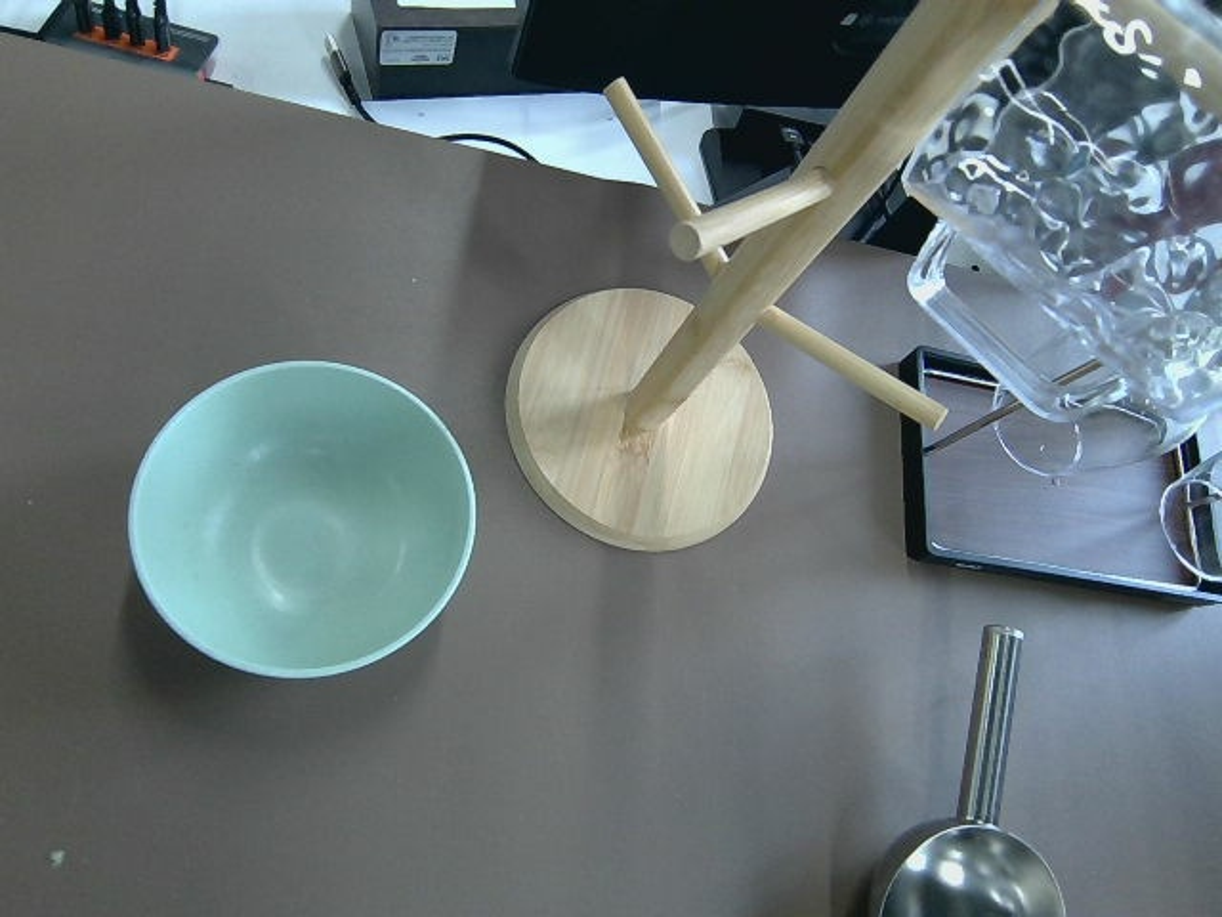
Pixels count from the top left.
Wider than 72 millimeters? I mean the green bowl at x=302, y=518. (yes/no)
yes
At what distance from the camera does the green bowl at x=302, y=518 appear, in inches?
15.8 inches
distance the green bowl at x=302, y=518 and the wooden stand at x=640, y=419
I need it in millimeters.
171 millimeters
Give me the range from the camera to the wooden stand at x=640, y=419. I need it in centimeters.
45.4 centimeters
